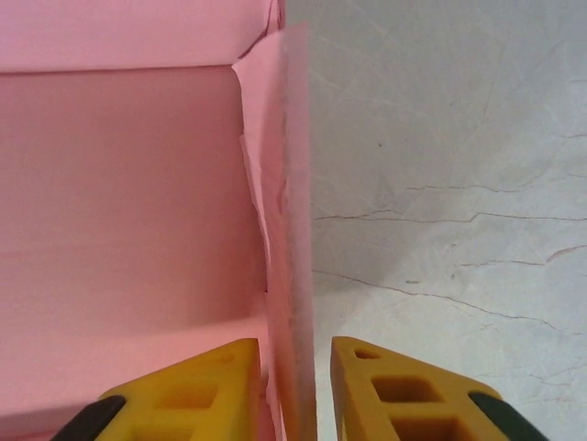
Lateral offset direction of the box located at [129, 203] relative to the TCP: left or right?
left
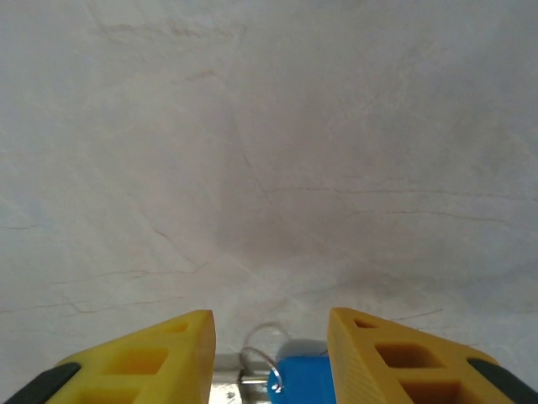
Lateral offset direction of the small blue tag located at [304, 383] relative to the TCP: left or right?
right
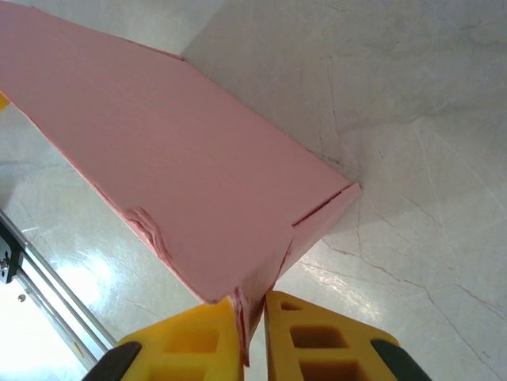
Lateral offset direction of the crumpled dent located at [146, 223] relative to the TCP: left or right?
left
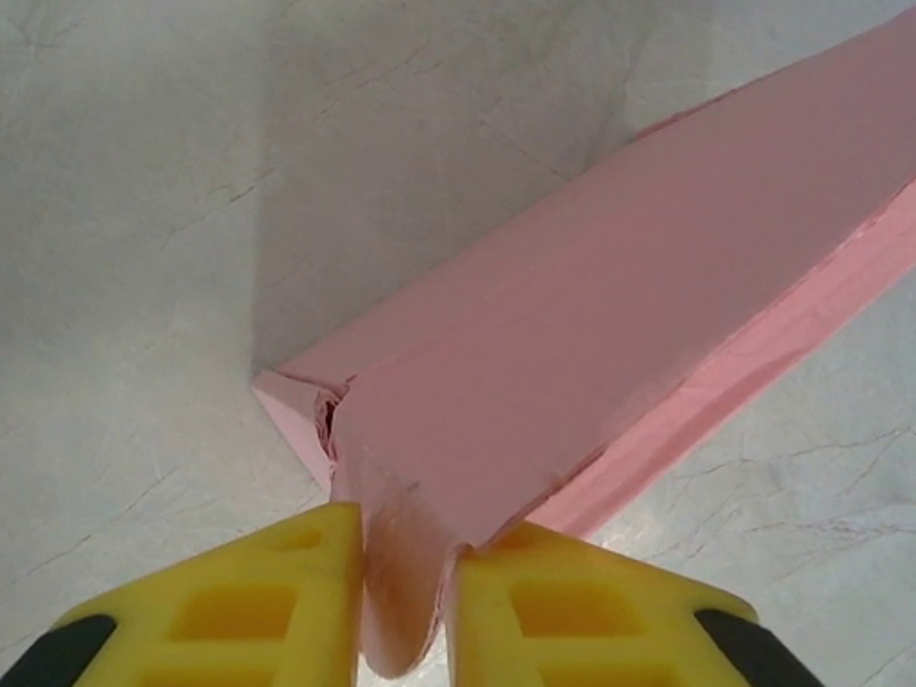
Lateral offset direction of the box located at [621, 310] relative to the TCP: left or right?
right
